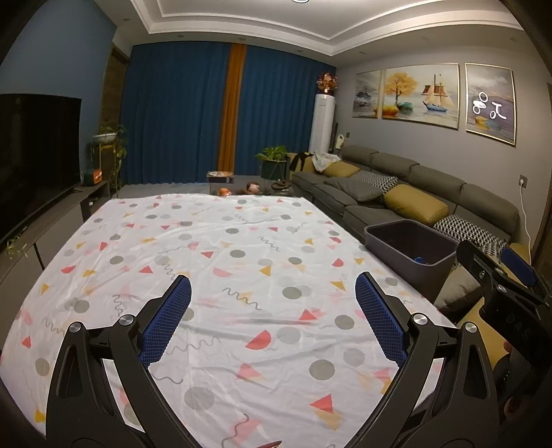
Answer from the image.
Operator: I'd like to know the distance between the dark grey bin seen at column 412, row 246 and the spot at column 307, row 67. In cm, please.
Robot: 374
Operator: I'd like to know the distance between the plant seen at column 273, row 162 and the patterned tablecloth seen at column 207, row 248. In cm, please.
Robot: 121
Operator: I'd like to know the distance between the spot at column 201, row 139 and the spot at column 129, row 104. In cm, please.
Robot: 143
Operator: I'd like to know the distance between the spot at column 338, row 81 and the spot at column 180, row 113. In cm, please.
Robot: 283
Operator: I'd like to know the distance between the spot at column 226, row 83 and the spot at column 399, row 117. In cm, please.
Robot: 260
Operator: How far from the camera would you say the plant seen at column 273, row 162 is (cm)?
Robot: 153
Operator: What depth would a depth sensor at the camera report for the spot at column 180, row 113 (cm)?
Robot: 275
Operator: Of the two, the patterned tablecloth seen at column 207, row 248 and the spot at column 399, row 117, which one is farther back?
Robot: spot at column 399, row 117
